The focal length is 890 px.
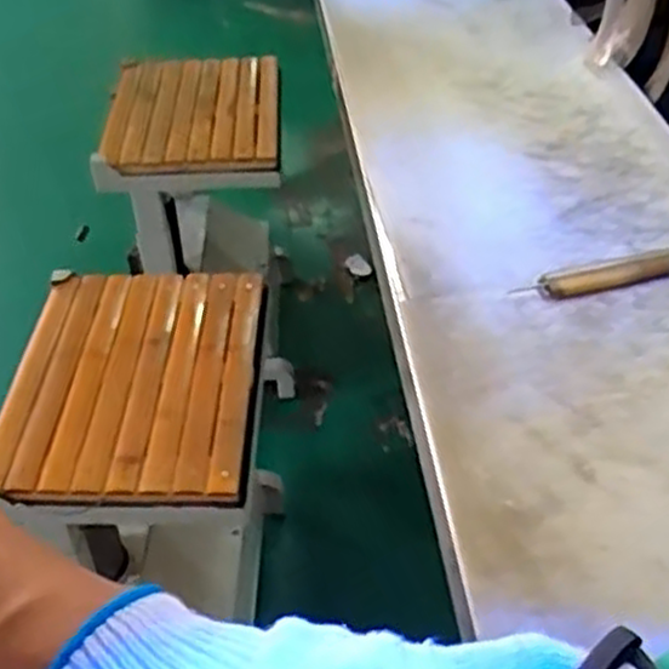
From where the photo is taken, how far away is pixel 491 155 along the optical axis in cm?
89.2

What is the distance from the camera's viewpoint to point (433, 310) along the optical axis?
710 mm

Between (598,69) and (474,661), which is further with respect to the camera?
(598,69)

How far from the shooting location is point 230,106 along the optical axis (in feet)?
5.024

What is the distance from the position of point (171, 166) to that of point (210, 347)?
42.2 cm

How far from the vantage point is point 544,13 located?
1.155 m

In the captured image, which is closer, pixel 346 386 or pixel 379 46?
pixel 379 46

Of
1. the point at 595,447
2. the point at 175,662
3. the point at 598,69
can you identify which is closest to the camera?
the point at 175,662

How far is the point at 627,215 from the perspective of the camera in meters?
0.801

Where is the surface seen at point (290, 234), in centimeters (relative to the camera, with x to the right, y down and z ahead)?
(-11.2, -25.2, 225.6)

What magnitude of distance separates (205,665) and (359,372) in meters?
1.482

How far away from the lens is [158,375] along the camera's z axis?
1.048 meters

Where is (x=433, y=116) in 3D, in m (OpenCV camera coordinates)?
(0.107, -0.236, 0.977)

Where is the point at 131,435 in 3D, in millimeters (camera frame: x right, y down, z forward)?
(-220, 110, 961)

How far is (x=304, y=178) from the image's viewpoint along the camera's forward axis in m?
2.290

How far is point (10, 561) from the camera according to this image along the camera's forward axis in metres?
0.296

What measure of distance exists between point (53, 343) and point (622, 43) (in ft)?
2.469

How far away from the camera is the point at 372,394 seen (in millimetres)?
1686

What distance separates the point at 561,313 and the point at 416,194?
0.684ft

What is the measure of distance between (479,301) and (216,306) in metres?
0.493

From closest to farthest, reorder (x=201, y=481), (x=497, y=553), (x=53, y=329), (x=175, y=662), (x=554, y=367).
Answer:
1. (x=175, y=662)
2. (x=497, y=553)
3. (x=554, y=367)
4. (x=201, y=481)
5. (x=53, y=329)

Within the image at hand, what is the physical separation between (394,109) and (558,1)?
0.350 meters
